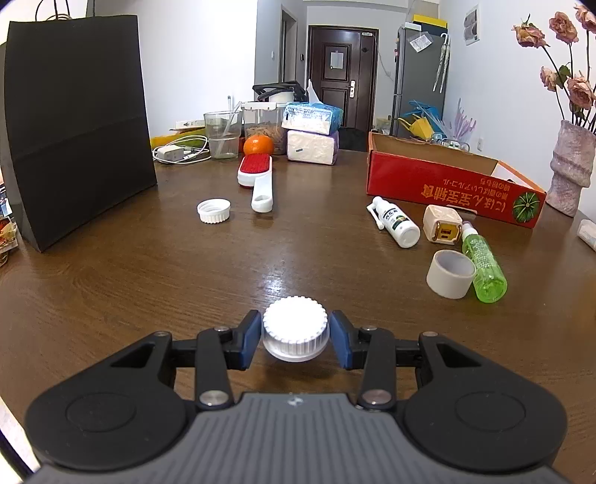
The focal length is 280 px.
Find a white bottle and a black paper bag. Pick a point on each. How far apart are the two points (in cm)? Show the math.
White bottle: pixel (396, 223), depth ≈ 29.2 cm
Black paper bag: pixel (74, 123), depth ≈ 26.5 cm
Gap in the image plane ≈ 44.4 cm
Depth gap = 29.2 − 26.5 = 2.7 cm
Distance = √(gap in the image plane² + depth gap²) = √(44.4² + 2.7²) = 44.5 cm
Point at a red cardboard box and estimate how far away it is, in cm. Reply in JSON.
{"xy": [447, 178], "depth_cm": 37.3}
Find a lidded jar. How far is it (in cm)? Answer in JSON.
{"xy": [265, 126], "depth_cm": 59.3}
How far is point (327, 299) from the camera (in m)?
0.224
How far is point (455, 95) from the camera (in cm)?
209.2
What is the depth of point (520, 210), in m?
0.357
